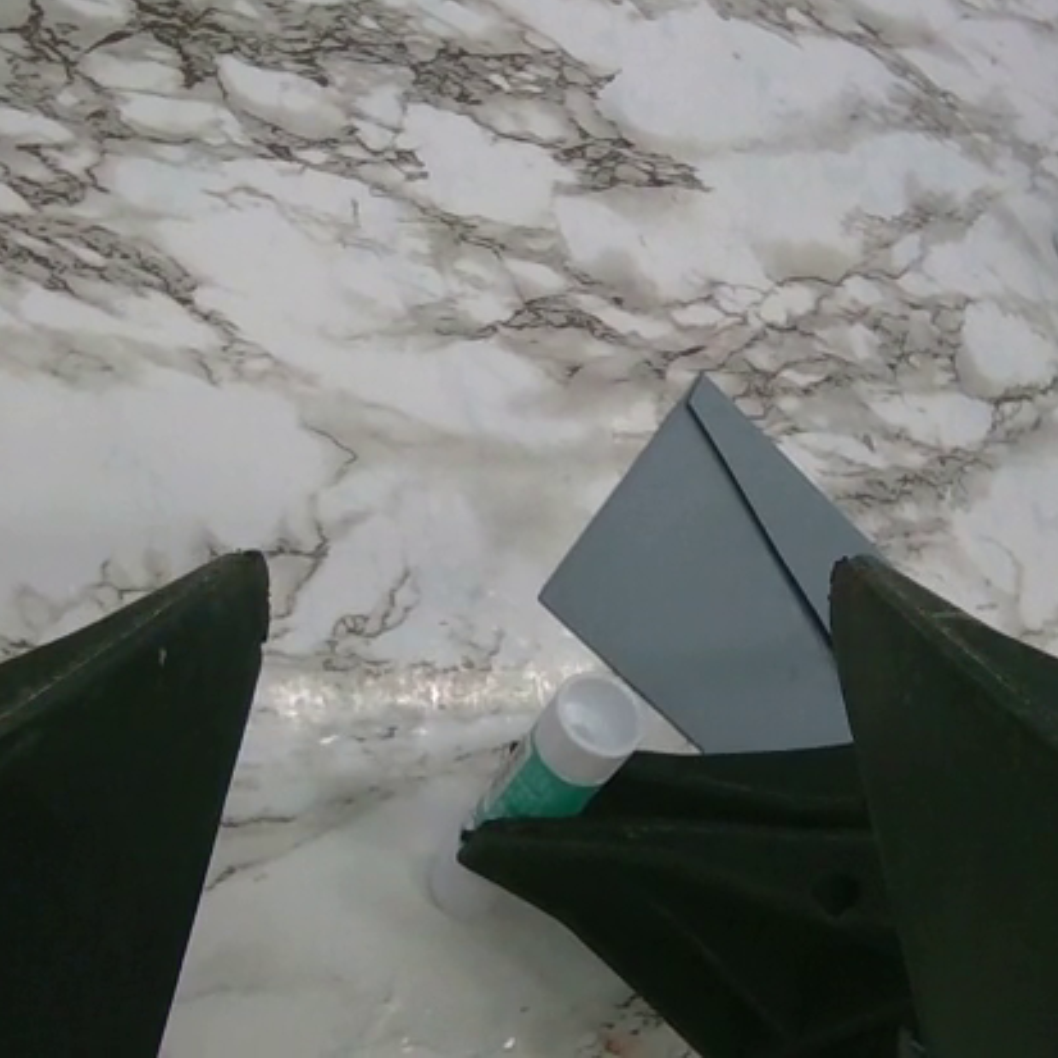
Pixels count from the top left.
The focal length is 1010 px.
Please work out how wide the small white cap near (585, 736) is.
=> approximately 2.2 centimeters
